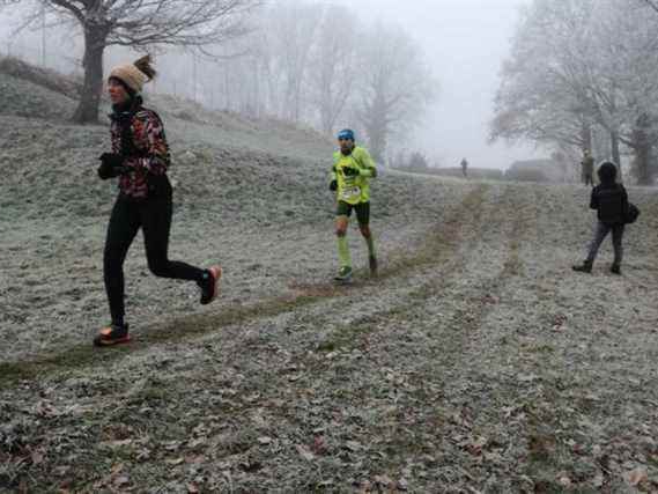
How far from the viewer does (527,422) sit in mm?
4194

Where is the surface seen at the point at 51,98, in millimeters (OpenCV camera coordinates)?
(-10496, -5596, 21521)

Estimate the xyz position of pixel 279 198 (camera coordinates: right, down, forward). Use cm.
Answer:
(-144, -140, 1662)

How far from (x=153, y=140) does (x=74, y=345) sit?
6.32ft

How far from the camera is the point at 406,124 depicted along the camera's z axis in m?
61.5

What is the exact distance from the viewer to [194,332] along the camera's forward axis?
18.4 ft

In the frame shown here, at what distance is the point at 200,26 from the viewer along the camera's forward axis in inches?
809

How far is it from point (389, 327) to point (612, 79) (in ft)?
96.5

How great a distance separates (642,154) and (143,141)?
118 feet

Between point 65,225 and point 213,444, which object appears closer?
point 213,444

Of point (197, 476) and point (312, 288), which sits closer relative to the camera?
point (197, 476)

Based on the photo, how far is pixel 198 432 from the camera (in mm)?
3648

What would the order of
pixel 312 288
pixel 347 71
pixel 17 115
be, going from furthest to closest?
pixel 347 71 > pixel 17 115 > pixel 312 288

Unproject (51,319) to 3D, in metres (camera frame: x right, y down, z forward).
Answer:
(-2.81, 0.74, 5.76)

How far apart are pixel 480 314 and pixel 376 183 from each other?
44.3 feet

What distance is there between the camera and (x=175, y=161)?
1692 cm

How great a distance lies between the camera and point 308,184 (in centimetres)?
1833

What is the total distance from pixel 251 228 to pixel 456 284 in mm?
6244

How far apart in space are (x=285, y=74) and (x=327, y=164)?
149 feet

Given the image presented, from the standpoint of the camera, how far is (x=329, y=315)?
6515mm

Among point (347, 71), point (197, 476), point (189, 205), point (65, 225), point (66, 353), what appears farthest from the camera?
point (347, 71)

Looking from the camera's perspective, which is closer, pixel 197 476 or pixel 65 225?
pixel 197 476

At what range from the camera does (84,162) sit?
605 inches
